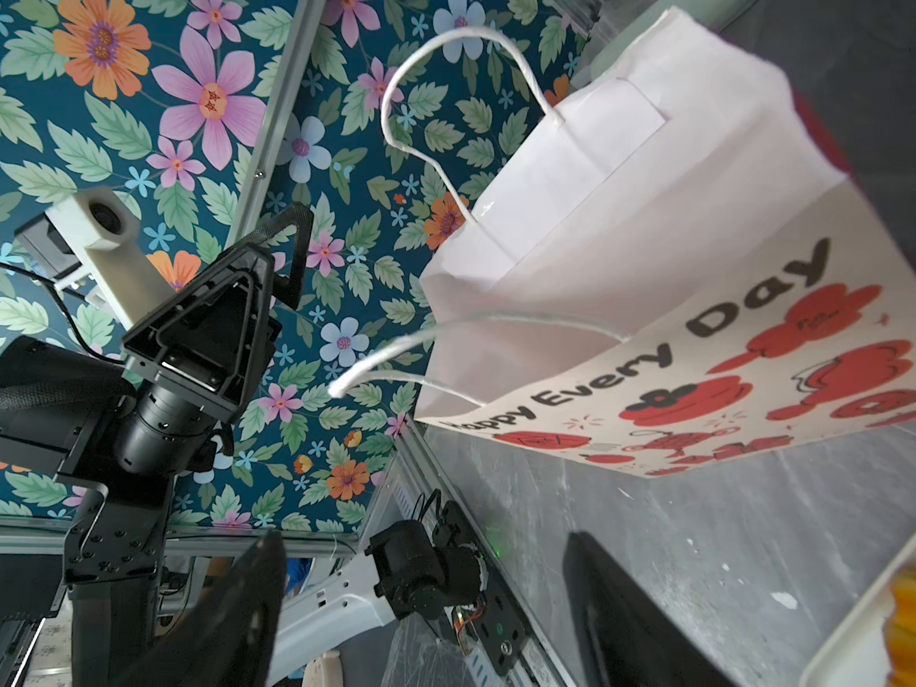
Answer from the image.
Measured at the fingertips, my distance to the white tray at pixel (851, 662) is 33.3 cm.
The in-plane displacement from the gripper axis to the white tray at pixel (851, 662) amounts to 26.7 cm right and 19.1 cm down.
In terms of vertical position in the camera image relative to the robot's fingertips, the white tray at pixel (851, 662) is further down.
